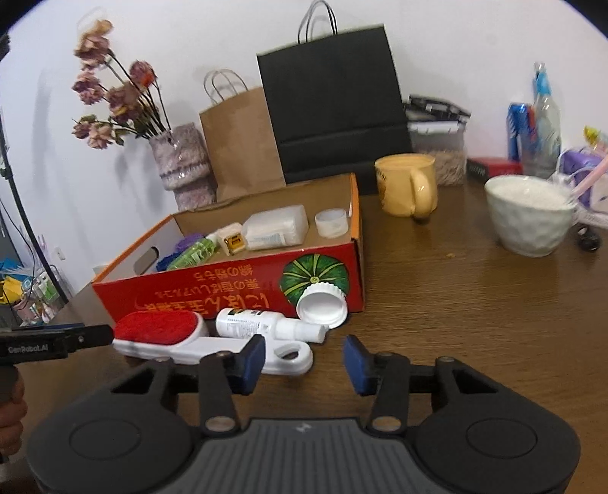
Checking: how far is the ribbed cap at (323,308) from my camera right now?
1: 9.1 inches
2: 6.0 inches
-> 1
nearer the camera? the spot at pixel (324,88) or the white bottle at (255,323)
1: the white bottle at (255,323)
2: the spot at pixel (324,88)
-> 1
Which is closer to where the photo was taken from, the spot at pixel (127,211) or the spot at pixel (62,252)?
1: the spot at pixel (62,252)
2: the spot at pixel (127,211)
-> 2
